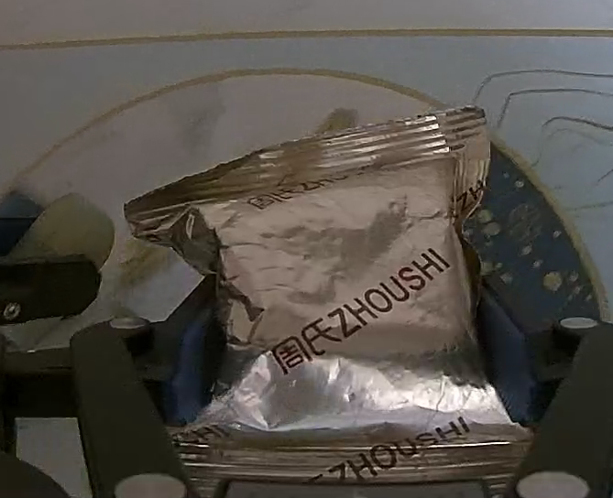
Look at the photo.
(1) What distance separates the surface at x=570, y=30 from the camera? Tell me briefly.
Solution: Looks like 9.4 inches.
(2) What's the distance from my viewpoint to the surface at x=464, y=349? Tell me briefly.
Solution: Roughly 4.7 inches.
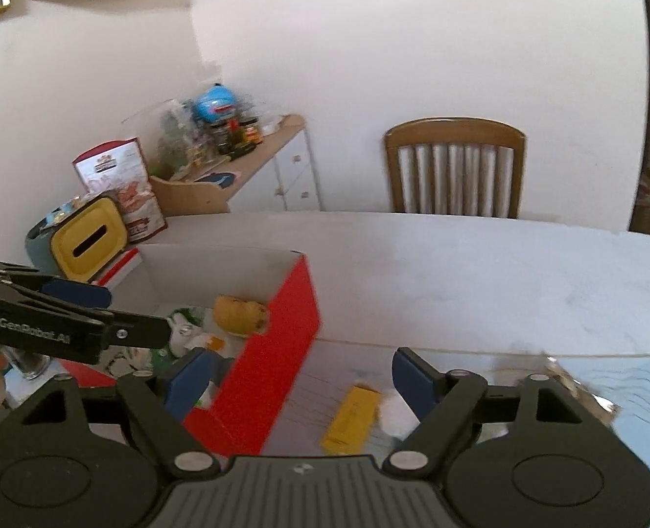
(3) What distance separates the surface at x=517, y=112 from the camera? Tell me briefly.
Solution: Looks like 39.1 inches.
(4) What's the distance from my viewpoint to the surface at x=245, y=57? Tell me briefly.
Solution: Roughly 44.0 inches.
